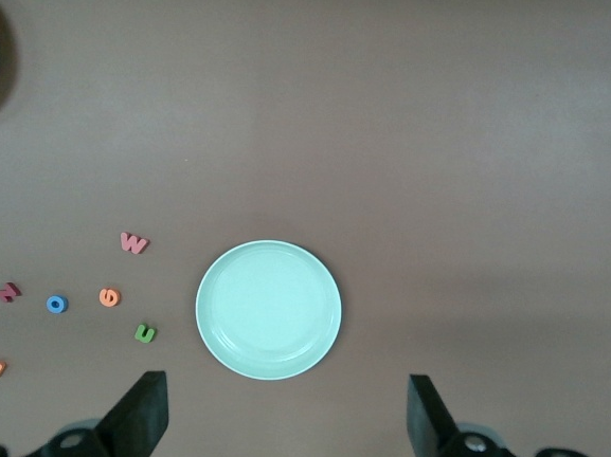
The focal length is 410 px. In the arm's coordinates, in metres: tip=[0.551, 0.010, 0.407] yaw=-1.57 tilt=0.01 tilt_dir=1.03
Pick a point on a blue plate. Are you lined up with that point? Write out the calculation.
Blue plate: at (267, 302)
Where the gripper would land: (311, 245)
Gap right in the image ≈ -0.064 m
Gap up in the image ≈ -0.079 m
Image right, in the arm's axes = (cos(yaw), sin(yaw)) = (cos(-1.57), sin(-1.57)) = (0.001, -1.000)
Image up, in the arm's axes = (-sin(yaw), cos(yaw)) = (1.000, 0.001)
Move = gap right * image right + gap up * image up = -0.064 * (0.001, -1.000) + (-0.079) * (1.000, 0.001) = (-0.079, 0.064) m
Target = tip + move = (0.551, 0.010) + (-0.079, 0.064) = (0.472, 0.074) m
Distance to move = sqrt((-0.079)^2 + 0.064^2) = 0.102 m
Lined up (within 0.02 m)? 0.102 >= 0.02, so no
